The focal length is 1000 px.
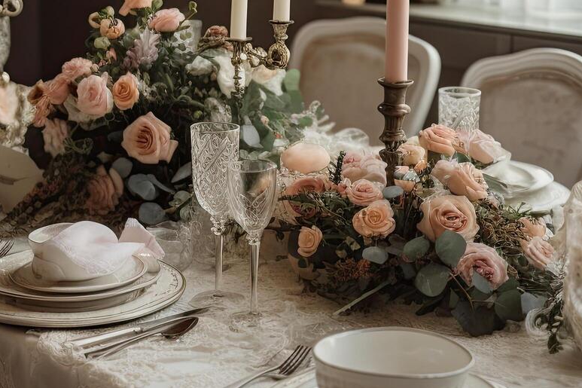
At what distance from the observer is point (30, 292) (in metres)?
1.25

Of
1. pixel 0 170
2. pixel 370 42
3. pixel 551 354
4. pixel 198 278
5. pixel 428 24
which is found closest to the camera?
pixel 551 354

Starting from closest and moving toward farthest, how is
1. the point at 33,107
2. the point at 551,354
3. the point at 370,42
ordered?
the point at 551,354 → the point at 33,107 → the point at 370,42

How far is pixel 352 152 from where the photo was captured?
1.56 meters

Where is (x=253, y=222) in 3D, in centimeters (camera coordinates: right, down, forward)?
(-4, 3, 118)

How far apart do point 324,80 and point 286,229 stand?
136 centimetres

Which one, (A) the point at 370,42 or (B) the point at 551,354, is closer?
(B) the point at 551,354

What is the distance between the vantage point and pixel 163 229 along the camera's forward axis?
1.45 m

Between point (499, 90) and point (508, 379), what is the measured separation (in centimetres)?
129

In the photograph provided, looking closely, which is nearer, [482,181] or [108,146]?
[482,181]

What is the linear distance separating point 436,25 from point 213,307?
2.03 meters

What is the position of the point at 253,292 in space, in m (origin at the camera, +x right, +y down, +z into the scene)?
(-0.05, 0.12, 1.24)

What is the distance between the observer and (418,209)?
1.28 metres

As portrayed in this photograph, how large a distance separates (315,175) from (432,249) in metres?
0.20

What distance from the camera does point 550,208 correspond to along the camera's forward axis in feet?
5.17

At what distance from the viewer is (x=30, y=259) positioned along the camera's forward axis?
1367mm

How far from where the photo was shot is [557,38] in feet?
9.34

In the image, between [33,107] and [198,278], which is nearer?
[198,278]

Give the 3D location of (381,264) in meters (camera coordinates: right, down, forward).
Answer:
(0.11, 0.08, 1.22)

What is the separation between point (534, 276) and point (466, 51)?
1.91 metres

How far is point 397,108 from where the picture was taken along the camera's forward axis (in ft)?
4.34

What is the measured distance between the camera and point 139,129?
4.84 ft

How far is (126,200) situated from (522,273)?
0.62 m
